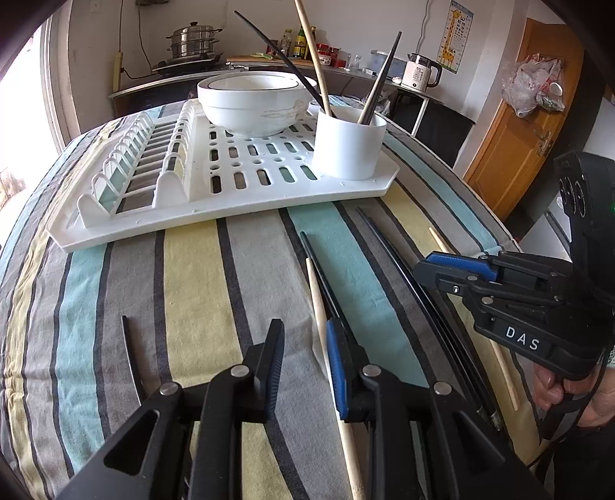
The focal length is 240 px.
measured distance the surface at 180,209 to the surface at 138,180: 96 millimeters
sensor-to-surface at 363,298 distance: 156 millimeters
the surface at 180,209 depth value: 168 millimeters
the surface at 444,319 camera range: 154 millimeters
